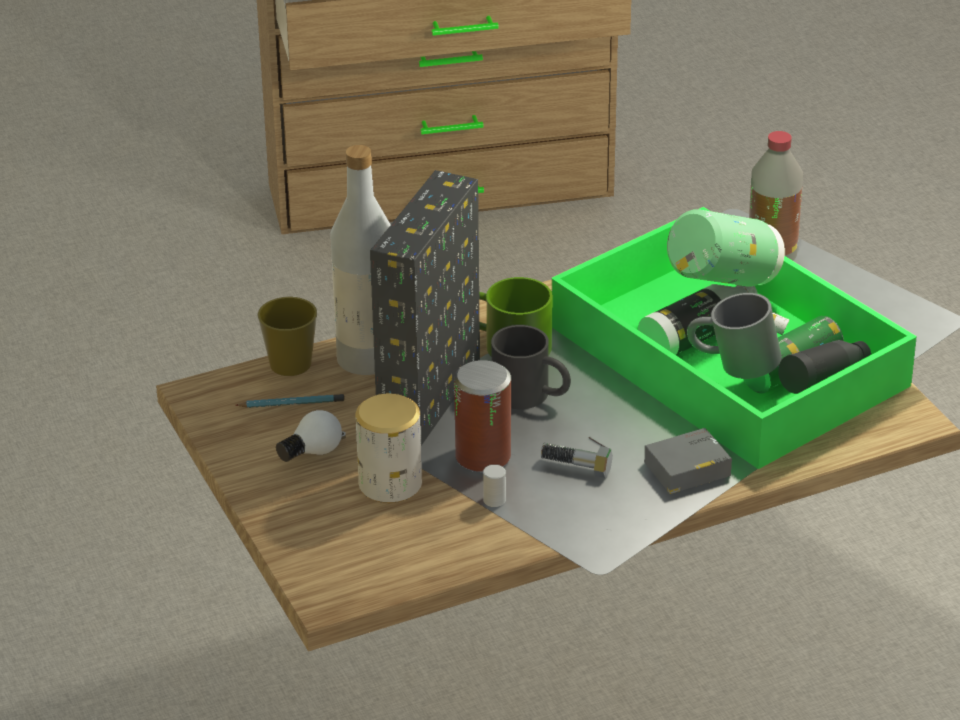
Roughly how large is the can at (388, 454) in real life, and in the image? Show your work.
Real span ≈ 12.6 cm
Edges: (387, 394), (390, 502)
Apparent span = sqrt((390 - 387)^2 + (502 - 394)^2) = 108 px
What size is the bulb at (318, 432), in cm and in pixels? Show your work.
Real span ≈ 6.7 cm
Edges: (294, 457), (334, 417)
Apparent span = sqrt((334 - 294)^2 + (457 - 417)^2) = 57 px
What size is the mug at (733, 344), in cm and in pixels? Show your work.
Real span ≈ 9.9 cm
Edges: (724, 299), (741, 378)
Apparent span = sqrt((741 - 724)^2 + (378 - 299)^2) = 81 px
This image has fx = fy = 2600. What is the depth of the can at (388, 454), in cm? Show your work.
Depth = focal length * real span / apparent span = 2600 * 12.6 / 108 = 303.3 cm
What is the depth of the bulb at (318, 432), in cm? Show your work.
Depth = focal length * real span / apparent span = 2600 * 6.7 / 57 = 305.6 cm
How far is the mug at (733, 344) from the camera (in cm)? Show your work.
Depth = focal length * real span / apparent span = 2600 * 9.9 / 81 = 317.8 cm
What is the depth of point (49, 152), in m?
4.90
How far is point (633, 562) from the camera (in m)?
3.92
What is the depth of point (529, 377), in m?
3.14
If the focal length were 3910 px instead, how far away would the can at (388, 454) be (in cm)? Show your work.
Depth = focal length * real span / apparent span = 3910 * 12.6 / 108 = 456.2 cm
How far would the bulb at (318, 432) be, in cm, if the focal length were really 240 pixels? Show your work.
Depth = focal length * real span / apparent span = 240 * 6.7 / 57 = 28.2 cm
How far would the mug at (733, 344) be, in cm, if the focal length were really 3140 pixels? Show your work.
Depth = focal length * real span / apparent span = 3140 * 9.9 / 81 = 383.8 cm
